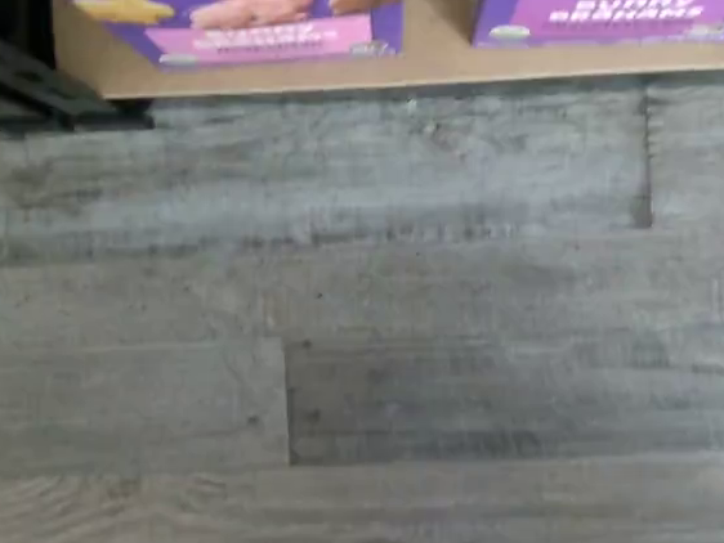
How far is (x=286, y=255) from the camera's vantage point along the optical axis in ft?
1.690

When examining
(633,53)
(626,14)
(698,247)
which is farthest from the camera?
(698,247)

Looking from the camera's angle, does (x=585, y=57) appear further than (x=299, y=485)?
No

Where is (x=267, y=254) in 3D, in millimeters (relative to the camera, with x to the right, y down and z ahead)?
(-63, -12, 516)

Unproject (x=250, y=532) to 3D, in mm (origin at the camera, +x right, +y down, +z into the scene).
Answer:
(-74, 174, 514)

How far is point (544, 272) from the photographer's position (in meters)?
0.504

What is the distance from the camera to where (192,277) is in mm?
519

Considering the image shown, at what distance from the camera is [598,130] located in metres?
0.504

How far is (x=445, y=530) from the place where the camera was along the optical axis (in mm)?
505

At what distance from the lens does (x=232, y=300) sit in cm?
51.7

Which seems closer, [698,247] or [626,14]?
[626,14]

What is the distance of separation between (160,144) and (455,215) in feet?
0.664

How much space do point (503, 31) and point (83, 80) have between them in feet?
0.779

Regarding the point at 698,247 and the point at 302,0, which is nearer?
the point at 302,0

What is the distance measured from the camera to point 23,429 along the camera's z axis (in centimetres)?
52.5

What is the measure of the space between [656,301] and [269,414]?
0.261 metres

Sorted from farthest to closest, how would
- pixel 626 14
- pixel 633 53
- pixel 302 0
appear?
pixel 633 53 > pixel 626 14 > pixel 302 0

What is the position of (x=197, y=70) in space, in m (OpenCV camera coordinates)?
(-0.093, -0.113, 0.443)

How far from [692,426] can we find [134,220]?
38.7cm

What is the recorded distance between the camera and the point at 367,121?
51.4cm

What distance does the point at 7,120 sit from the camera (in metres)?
0.503

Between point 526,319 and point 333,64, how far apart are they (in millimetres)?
202

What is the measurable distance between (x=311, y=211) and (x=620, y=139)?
0.204 meters
